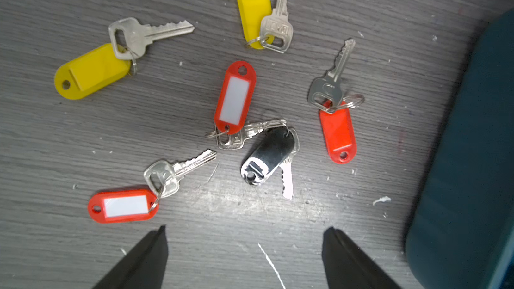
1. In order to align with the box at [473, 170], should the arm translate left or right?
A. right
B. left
A. right
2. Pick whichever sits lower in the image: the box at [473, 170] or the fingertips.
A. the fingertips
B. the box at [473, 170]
A. the fingertips
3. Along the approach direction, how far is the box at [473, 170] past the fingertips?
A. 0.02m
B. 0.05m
B. 0.05m
